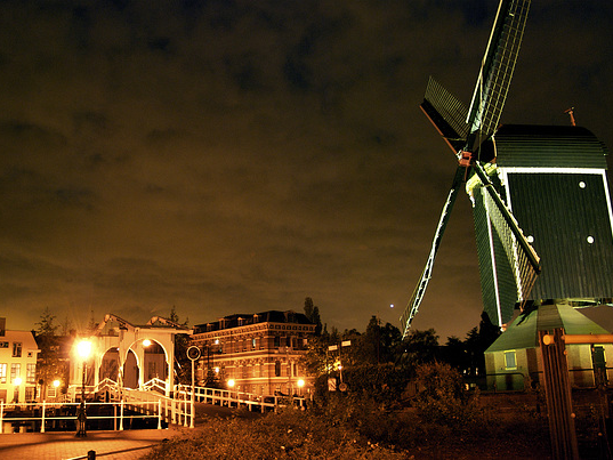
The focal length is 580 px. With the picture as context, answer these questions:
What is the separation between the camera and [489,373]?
33.1 m

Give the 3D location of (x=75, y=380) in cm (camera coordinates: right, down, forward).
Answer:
(-1930, 1261, 4763)

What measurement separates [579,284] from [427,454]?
1993 centimetres

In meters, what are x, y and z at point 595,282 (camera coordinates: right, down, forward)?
(15.57, 2.84, 31.70)

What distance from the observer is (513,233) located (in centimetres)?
3079

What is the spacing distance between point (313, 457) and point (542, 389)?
10859 millimetres

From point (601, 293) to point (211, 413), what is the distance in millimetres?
21553

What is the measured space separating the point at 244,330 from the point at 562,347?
6690 cm

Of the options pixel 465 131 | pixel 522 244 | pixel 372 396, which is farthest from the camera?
pixel 465 131

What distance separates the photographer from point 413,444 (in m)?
16.1

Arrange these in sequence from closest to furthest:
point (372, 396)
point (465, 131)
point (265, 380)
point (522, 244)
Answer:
point (372, 396)
point (522, 244)
point (465, 131)
point (265, 380)

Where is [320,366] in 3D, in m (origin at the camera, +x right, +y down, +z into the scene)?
(1.40, 14.24, 60.05)

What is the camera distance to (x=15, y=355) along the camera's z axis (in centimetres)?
6232

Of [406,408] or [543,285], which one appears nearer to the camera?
[406,408]

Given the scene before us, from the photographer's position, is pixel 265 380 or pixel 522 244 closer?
pixel 522 244

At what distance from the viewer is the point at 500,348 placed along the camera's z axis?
3197 cm

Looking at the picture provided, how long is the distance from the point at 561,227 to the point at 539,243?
1.63 meters

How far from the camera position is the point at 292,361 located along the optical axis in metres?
73.0

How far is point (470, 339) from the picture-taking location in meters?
74.0

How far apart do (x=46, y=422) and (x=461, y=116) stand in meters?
30.2

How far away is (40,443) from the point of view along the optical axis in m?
17.0

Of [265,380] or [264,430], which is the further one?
[265,380]

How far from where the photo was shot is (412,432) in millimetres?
16584
